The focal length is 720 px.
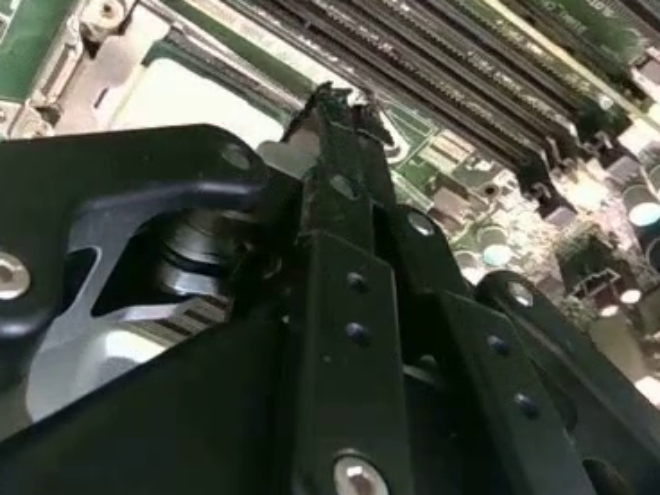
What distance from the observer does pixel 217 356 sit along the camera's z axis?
0.262 feet

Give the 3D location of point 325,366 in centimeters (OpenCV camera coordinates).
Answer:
(-0.1, 1.2, 7.7)

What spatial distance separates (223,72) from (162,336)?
0.374 ft

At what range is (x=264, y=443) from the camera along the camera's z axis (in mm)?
73

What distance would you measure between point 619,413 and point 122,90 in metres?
0.133

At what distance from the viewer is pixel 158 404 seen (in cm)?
7.1

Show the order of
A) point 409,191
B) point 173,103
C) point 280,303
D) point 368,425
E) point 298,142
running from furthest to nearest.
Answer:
point 409,191 → point 173,103 → point 298,142 → point 280,303 → point 368,425

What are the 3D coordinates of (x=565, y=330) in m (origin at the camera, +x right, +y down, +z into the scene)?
(0.037, 0.013, 0.115)

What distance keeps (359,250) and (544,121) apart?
0.102 m

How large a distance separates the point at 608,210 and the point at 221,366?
15.9 centimetres

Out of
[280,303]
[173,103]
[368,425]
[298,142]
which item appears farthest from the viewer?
[173,103]

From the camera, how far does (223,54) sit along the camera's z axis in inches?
6.67

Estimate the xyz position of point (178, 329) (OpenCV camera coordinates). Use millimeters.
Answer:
(-53, 28, 249)

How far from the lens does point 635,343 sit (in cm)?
22.3

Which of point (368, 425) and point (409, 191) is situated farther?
point (409, 191)

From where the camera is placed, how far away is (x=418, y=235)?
0.123 m

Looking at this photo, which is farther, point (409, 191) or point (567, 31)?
point (409, 191)

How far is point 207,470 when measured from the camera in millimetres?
67

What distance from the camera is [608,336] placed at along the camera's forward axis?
232mm

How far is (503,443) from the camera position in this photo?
7.8 centimetres

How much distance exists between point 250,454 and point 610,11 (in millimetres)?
140

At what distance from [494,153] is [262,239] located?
9.7 cm

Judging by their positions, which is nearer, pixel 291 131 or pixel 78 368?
pixel 291 131
